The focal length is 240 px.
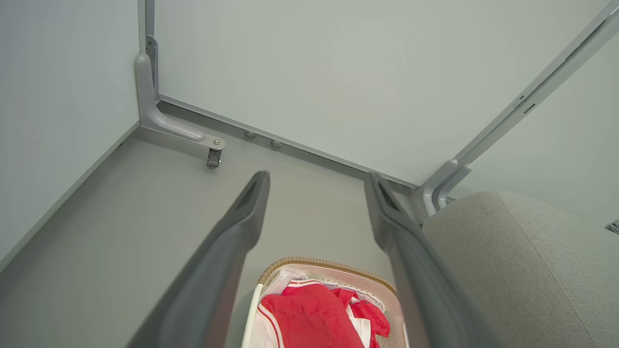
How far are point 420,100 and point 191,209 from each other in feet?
2.170

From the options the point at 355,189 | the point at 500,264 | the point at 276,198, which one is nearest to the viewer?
the point at 500,264

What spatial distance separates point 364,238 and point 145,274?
1.806 ft

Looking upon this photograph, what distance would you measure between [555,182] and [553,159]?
0.148 m

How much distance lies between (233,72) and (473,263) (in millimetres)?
722

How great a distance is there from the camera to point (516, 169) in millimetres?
816

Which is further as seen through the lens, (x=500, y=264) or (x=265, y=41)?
(x=265, y=41)

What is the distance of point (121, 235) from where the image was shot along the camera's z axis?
0.460 meters

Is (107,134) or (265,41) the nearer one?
(107,134)

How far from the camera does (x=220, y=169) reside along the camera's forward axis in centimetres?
67.0

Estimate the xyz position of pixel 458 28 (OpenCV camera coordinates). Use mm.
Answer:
(338, -311, 525)

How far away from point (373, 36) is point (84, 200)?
731 millimetres

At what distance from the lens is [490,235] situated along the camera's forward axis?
1.597 feet

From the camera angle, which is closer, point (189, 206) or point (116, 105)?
point (116, 105)

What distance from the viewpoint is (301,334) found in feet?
1.164

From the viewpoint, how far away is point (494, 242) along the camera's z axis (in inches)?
18.66

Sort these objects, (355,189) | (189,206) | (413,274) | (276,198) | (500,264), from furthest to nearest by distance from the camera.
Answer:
(355,189) → (276,198) → (189,206) → (500,264) → (413,274)

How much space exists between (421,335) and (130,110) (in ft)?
2.129

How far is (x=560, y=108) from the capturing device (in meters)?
0.648

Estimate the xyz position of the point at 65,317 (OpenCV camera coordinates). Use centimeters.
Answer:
(-39.2, 24.6, 34.6)

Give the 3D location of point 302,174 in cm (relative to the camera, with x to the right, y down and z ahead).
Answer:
(-2.6, 3.3, 79.0)

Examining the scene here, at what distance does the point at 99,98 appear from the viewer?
0.405 m

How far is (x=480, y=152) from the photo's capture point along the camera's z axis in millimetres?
773
